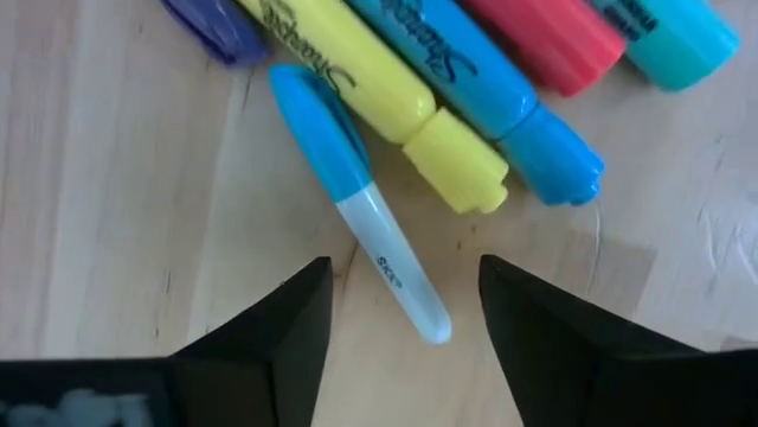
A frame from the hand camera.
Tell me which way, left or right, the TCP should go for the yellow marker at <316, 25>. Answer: Left.
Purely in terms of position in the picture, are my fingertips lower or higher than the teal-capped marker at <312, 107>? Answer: Lower.
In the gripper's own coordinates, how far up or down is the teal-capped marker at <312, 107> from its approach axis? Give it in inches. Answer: Up by 1.8 in.
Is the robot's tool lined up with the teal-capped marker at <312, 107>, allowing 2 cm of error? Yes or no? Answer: No.
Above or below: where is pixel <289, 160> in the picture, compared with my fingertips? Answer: Above.
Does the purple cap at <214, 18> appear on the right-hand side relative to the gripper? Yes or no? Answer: No.
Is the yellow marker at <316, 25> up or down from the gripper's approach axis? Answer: Up.
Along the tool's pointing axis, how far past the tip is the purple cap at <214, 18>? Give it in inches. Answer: 0.4 in.
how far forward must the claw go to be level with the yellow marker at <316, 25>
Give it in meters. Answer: 0.005 m.
